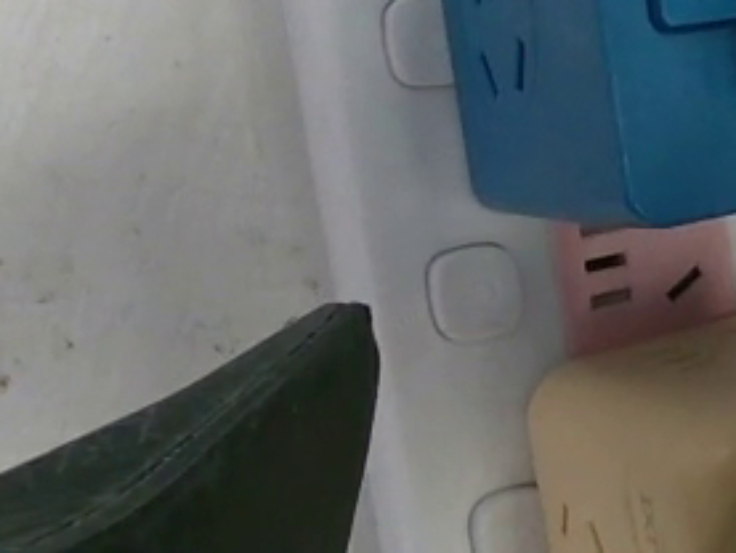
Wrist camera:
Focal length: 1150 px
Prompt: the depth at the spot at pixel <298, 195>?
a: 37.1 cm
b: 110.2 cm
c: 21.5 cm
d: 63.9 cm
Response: c

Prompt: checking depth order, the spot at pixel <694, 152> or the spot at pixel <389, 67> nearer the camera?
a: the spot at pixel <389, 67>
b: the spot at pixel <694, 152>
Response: b

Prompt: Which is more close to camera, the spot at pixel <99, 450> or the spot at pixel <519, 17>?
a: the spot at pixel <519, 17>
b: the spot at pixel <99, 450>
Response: b

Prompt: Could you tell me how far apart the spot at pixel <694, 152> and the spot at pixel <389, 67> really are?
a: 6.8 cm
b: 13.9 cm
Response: a

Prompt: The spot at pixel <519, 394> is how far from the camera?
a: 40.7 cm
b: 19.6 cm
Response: b

